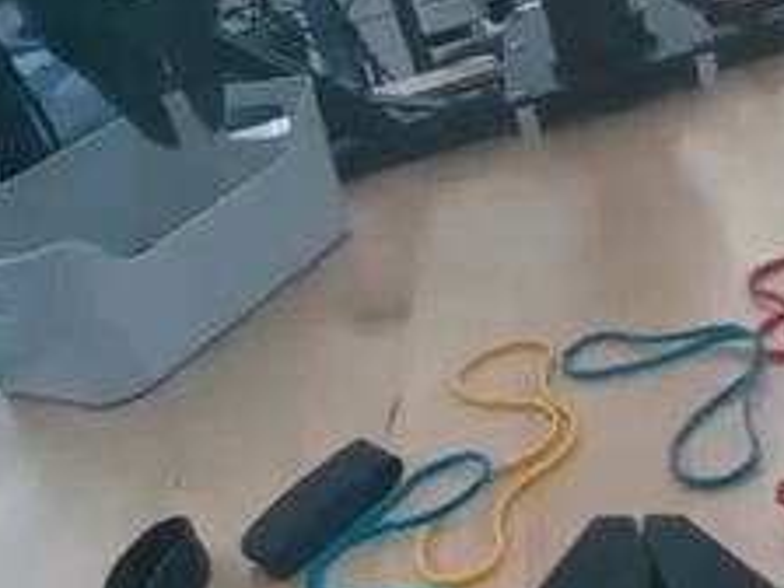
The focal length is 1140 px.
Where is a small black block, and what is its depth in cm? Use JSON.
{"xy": [334, 495], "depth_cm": 37.8}
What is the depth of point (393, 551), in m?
0.365
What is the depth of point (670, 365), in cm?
41.2
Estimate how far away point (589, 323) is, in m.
0.455
